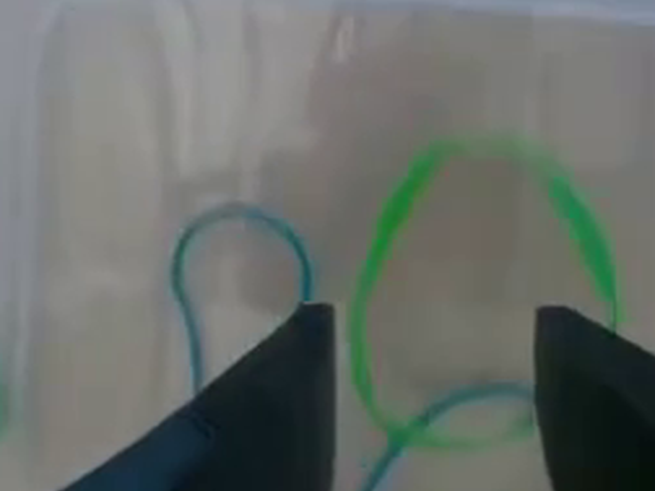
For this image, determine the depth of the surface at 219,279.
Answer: 17.5 cm
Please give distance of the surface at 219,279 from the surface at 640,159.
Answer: 8.9 cm
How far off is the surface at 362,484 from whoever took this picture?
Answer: 18.2 cm
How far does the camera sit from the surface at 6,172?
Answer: 17.5 cm
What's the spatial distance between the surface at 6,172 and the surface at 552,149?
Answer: 11.2 cm
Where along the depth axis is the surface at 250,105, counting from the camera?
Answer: 17.0 cm
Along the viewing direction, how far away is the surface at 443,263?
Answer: 17.2 cm
